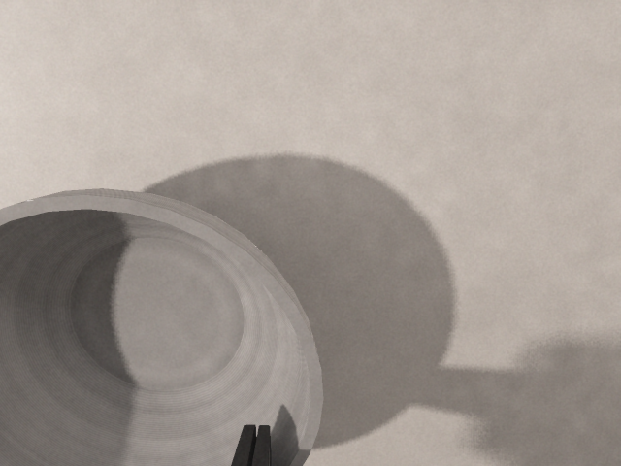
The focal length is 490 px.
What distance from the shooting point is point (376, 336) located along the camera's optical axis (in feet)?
0.527

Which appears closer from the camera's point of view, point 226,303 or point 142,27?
point 142,27

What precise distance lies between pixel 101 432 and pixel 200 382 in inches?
1.30

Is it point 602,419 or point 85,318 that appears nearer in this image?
point 85,318

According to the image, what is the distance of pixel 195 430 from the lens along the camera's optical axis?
15.6 cm

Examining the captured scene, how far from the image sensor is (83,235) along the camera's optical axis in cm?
13.7

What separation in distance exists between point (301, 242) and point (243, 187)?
0.079ft

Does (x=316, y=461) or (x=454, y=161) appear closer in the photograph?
(x=454, y=161)

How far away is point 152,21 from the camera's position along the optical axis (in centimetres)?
12.7

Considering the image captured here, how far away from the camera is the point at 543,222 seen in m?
0.148

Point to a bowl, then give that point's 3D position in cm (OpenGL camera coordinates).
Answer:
(146, 337), at (-5.2, -3.3, -15.5)

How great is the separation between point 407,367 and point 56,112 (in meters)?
0.132

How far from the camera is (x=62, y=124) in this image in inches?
5.36

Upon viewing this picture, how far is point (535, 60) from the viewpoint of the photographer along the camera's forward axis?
0.132 m

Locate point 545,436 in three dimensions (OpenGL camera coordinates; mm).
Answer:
(84, -73, -176)

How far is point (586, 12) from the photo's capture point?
5.02 inches

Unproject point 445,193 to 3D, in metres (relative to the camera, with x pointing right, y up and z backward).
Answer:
(0.040, 0.012, -0.144)

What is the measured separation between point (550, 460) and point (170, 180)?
16.6cm
